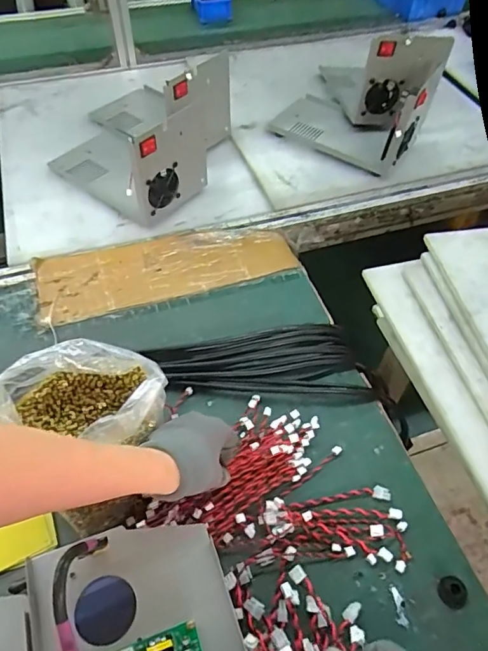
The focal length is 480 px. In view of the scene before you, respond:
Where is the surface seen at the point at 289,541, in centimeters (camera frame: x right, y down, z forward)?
(5.1, 24.1, 53.5)

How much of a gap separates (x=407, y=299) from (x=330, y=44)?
3.130 ft

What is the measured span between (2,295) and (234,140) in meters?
0.556

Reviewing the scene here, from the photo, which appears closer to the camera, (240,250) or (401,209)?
(240,250)

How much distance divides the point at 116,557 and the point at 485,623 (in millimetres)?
384

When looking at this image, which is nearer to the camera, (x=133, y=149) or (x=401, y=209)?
(x=133, y=149)

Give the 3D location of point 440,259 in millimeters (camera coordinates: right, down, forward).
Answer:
(272, -91, 666)

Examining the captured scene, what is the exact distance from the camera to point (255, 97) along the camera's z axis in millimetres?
1101

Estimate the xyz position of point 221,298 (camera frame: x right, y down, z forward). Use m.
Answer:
(-0.036, -0.043, 0.756)

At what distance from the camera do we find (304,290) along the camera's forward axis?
2.474 ft

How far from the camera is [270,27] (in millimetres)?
1324

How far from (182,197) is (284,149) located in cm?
26.0

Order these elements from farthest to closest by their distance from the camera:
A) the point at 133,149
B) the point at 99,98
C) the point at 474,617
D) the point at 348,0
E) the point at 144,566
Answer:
the point at 348,0
the point at 99,98
the point at 133,149
the point at 474,617
the point at 144,566

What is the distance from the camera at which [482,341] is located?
1.940 feet

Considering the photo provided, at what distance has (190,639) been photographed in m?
0.406

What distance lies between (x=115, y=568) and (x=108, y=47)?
117.6 cm

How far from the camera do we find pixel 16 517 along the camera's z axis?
1.157 ft

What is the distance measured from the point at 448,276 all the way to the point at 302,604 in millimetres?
443

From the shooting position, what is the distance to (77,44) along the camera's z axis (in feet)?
3.926

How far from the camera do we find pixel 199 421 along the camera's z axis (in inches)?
19.70

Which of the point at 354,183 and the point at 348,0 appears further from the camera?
the point at 348,0

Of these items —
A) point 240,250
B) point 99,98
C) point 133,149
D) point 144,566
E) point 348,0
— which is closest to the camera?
point 144,566

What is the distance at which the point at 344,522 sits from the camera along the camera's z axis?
1.812ft
